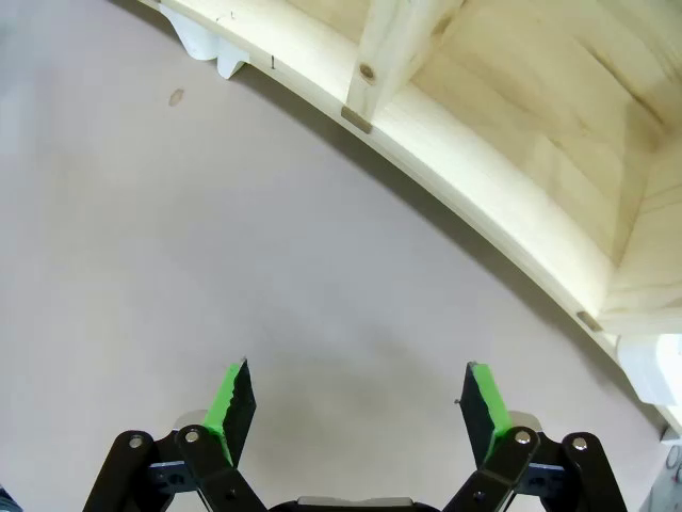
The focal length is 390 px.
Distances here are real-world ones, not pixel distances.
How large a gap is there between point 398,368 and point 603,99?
0.256 meters

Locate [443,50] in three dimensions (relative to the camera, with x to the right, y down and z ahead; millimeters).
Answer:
(66, -139, 218)

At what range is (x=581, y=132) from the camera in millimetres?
222

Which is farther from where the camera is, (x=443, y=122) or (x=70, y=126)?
(x=70, y=126)

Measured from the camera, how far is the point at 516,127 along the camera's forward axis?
8.47 inches

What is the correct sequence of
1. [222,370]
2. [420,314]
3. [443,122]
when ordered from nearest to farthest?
1. [443,122]
2. [222,370]
3. [420,314]

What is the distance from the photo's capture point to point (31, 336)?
0.731 feet

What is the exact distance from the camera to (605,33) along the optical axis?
0.656 ft

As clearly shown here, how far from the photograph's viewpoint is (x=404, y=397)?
0.251 m

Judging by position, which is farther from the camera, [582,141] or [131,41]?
[131,41]

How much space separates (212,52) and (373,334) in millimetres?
247

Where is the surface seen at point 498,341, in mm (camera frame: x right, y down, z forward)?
(115, 56, 265)

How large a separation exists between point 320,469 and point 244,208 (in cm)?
18.5

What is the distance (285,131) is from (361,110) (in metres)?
0.088

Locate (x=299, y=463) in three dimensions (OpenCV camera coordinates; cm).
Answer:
(-2.8, 13.2, 23.6)

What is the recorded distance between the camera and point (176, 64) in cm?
26.9

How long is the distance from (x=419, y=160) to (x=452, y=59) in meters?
0.081

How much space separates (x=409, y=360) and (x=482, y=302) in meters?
0.068

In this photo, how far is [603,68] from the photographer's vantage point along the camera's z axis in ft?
0.743

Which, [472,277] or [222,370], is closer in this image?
[222,370]

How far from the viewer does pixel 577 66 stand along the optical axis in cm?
23.0

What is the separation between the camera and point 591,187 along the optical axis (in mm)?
216

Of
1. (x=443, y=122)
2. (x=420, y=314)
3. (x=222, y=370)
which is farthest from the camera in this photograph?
(x=420, y=314)
